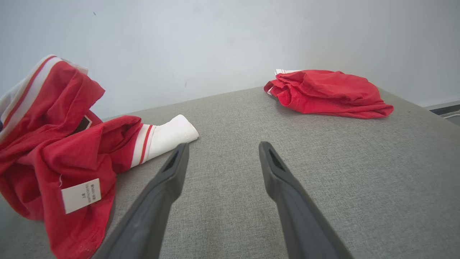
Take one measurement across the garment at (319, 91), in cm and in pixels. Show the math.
Actual size ≈ 19.2 cm
Edge pixels: (264, 87), (380, 97)
Size in pixels = √((380 - 264)² + (97 - 87)²) = 116 px
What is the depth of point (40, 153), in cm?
14.6
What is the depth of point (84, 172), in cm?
17.2
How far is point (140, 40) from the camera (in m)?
0.49
